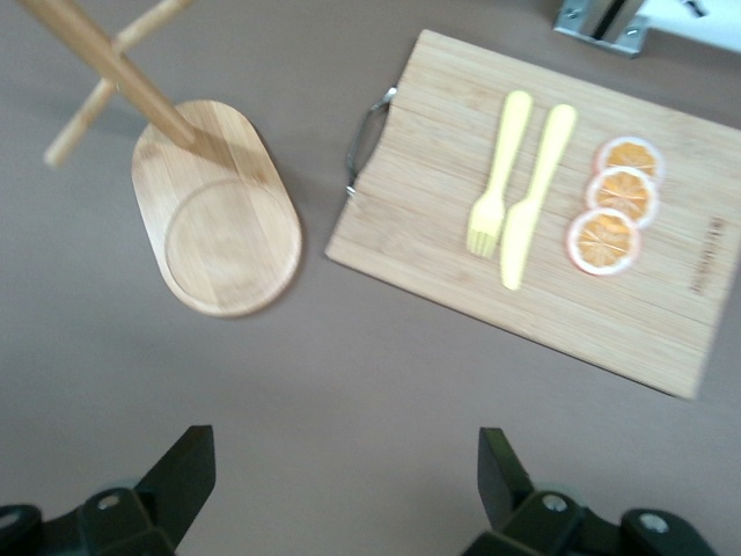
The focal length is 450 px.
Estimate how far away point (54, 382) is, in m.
0.415
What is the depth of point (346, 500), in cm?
38.2
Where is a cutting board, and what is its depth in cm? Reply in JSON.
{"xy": [644, 323], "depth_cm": 37.3}
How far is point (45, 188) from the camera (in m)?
0.447
